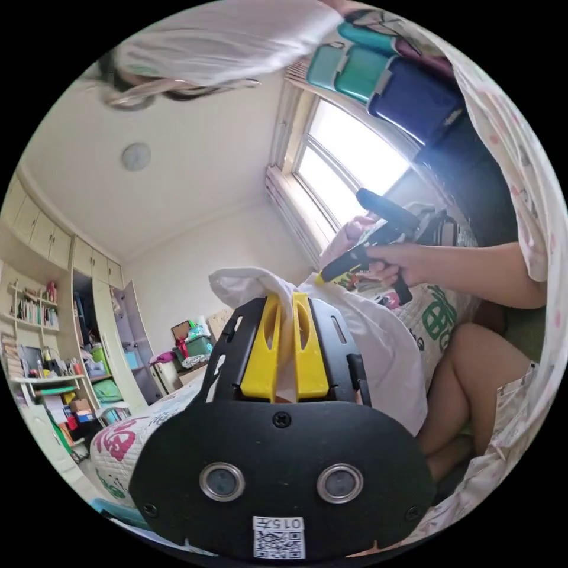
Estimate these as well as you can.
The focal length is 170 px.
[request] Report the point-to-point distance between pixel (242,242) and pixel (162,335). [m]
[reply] 2.43m
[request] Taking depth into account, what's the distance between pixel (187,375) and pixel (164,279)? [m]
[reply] 1.98m
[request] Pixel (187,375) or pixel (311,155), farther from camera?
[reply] Pixel (311,155)
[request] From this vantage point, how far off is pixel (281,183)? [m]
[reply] 2.73m
